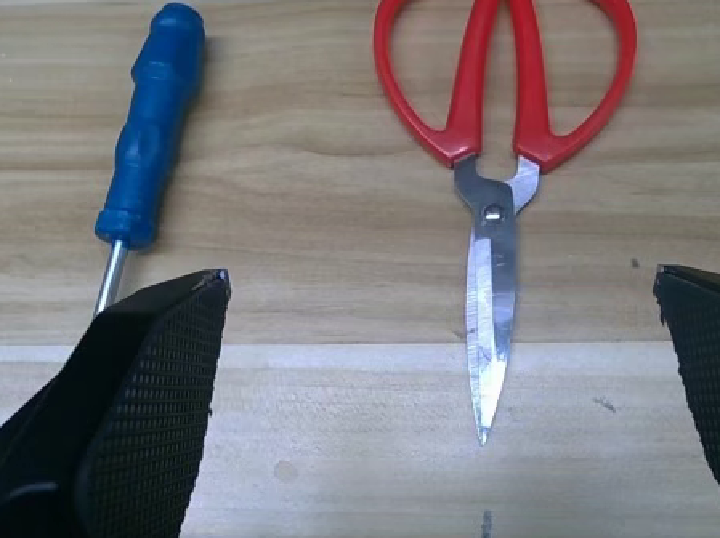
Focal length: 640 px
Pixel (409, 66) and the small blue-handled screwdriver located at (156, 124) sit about 89 millimeters from each other.
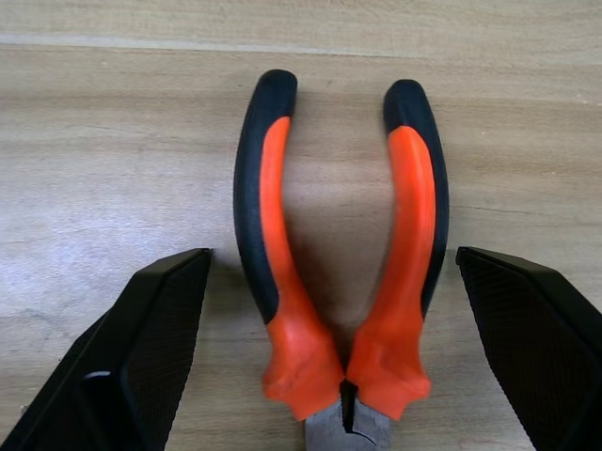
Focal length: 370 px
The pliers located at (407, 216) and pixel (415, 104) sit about 32 millimeters from each other.
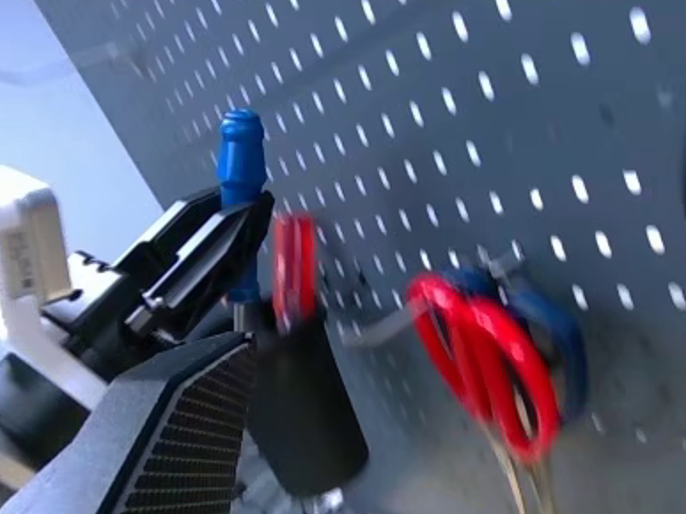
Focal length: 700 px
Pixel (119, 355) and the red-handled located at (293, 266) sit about 137 millimeters from each other.
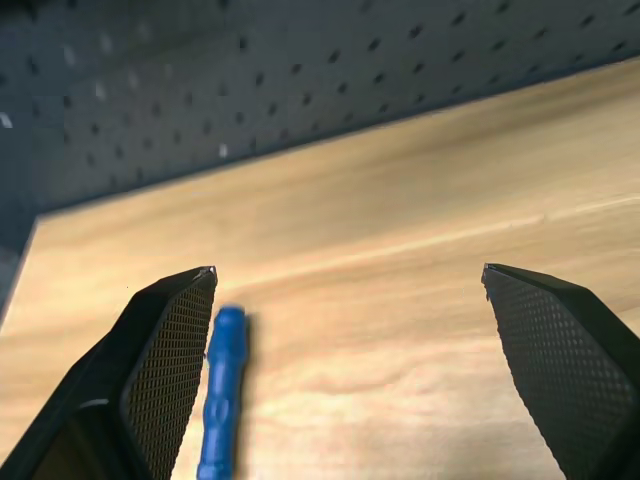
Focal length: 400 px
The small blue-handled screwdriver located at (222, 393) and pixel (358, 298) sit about 86 millimeters from each other.
